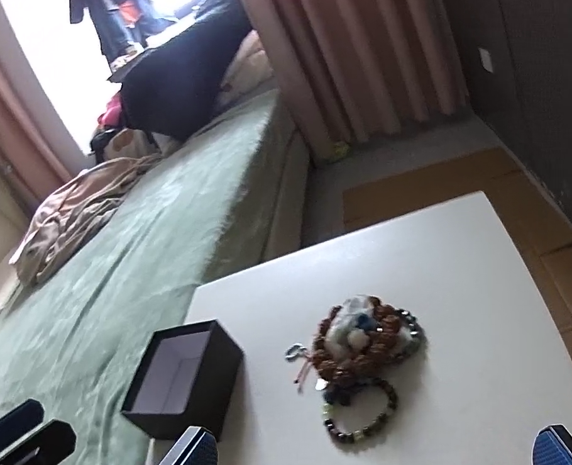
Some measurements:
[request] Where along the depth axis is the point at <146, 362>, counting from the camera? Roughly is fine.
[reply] It's 41 cm away.
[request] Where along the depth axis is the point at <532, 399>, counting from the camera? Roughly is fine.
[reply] It's 22 cm away.
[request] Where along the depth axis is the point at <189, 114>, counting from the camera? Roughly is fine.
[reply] It's 172 cm away.
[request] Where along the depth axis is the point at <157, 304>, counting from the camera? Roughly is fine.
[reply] It's 62 cm away.
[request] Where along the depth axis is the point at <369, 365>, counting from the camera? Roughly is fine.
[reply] It's 30 cm away.
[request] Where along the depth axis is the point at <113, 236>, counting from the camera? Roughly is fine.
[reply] It's 115 cm away.
